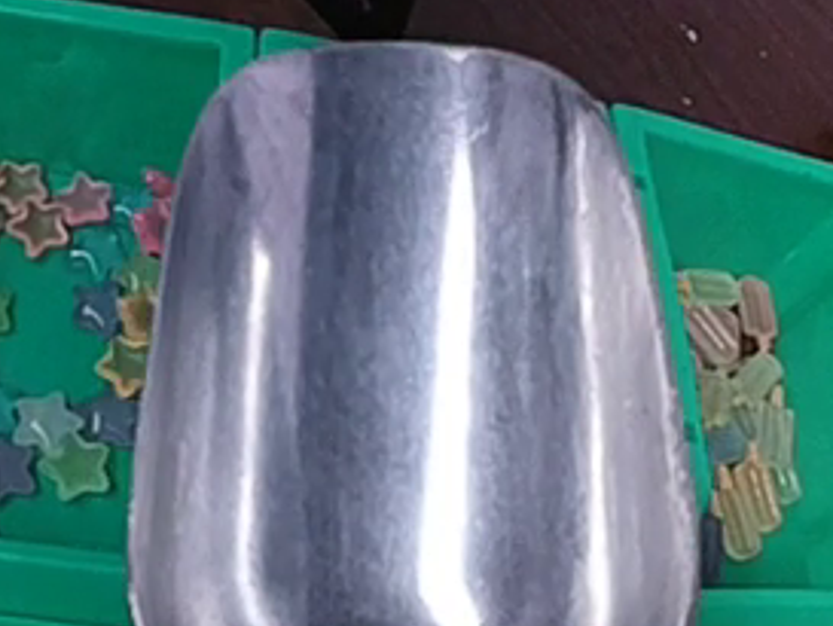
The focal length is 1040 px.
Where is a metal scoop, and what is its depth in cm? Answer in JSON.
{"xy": [413, 505], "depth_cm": 11.7}
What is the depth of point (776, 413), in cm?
39.0
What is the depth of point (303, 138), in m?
0.138
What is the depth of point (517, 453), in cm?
11.8
